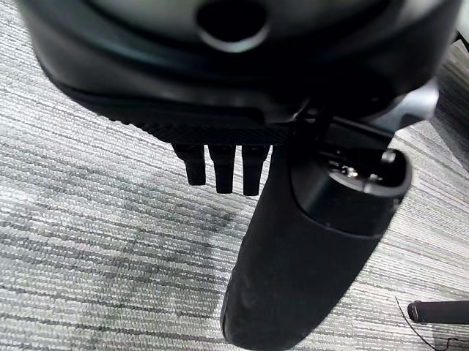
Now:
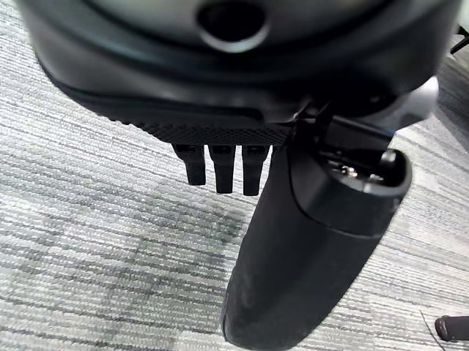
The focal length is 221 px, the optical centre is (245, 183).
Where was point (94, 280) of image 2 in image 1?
[94, 269]
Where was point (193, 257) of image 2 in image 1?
[189, 248]
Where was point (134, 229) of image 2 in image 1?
[131, 220]
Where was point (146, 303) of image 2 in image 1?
[145, 290]
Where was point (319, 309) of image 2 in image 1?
on the gripper
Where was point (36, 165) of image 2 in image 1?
[30, 155]
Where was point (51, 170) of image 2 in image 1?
[46, 160]
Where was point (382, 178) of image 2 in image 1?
on the gripper
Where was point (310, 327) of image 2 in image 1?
on the gripper
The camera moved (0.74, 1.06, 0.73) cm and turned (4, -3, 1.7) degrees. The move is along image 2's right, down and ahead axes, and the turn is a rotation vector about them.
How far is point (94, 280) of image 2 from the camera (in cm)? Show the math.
Match in image 1: (94, 269)
Lens distortion: small
Without the rotation = (94, 269) rotated by (-4, 3, -1.7) degrees = (109, 288)
Parallax in x = 109 − 94 = 15 px
Pixels from centre = 109 − 245 = -136 px
Depth = (focal length × move right − pixels from centre × move ahead) / parallax = (221 × 0.74 − (-136) × 0.73) / 15 = (163.54 − (-99.28)) / 15 = 262.82 / 15 = 17.5 cm
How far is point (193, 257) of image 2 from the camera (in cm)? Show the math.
Match in image 1: (189, 248)
Lens distortion: small
Without the rotation = (189, 248) rotated by (-4, 3, -1.7) degrees = (202, 266)
Parallax in x = 202 − 193 = 9 px, too small to triangulate
Depth ≈ 21.3 cm
